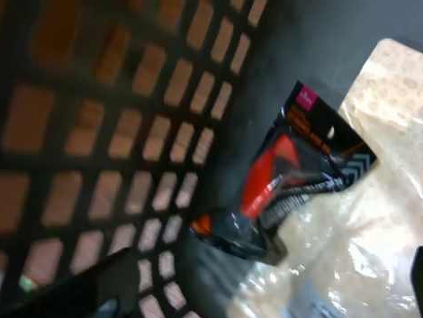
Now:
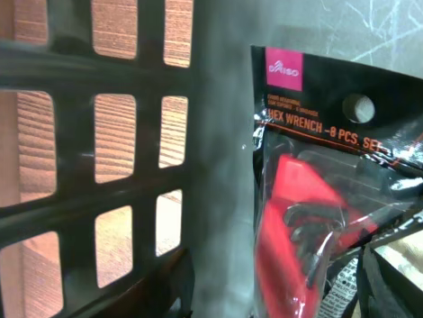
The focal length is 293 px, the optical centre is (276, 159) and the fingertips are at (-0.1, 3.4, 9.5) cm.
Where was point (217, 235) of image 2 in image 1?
[221, 168]
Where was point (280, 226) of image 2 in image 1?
[269, 163]
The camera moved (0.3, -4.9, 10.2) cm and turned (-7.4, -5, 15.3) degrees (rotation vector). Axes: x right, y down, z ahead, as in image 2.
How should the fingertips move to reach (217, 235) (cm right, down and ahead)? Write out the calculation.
Same point in image 1: (221, 168)
Lens distortion: small
Without the rotation = (221, 168) rotated by (7.4, 5, -15.3) degrees = (246, 141)
Parallax in y = 141 − 235 = -94 px
Pixels from centre = 141 − 159 = -18 px
Depth = (focal length × move down − pixels from centre × move ahead) / parallax = (293 × (-4.9) − (-18) × 10.2) / (-94) = (-1435.7 − (-183.6)) / (-94) = -1252.1 / (-94) = 13.3 cm
Right of the camera = (x − centre x) × depth / focal length = (217 − 276) × 13.3 / 293 = -2.7 cm
Down from the camera = (y − centre y) × depth / focal length = (235 − 159) × 13.3 / 293 = 3.4 cm
From the fingertips = (right, down, depth) − fingertips = (-2.7, 3.4, 13.3) − (-0.1, 3.4, 9.5) = (-2.6, 0.0, 3.8) cm
Between the fingers? no
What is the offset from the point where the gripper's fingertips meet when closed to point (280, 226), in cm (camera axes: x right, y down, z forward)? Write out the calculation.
Same point in image 1: (269, 163)
Lens distortion: small
Without the rotation = (269, 163) rotated by (7.4, 5, -15.3) degrees = (291, 124)
Parallax in y = 124 − 226 = -102 px
Pixels from centre = 124 − 159 = -35 px
Depth = (focal length × move down − pixels from centre × move ahead) / parallax = (293 × (-4.9) − (-35) × 10.2) / (-102) = (-1435.7 − (-357)) / (-102) = -1078.7 / (-102) = 10.6 cm
Right of the camera = (x − centre x) × depth / focal length = (280 − 276) × 10.6 / 293 = 0.1 cm
Down from the camera = (y − centre y) × depth / focal length = (226 − 159) × 10.6 / 293 = 2.4 cm
From the fingertips = (right, down, depth) − fingertips = (0.1, 2.4, 10.6) − (-0.1, 3.4, 9.5) = (0.2, -1.0, 1.1) cm
Between the fingers? maybe
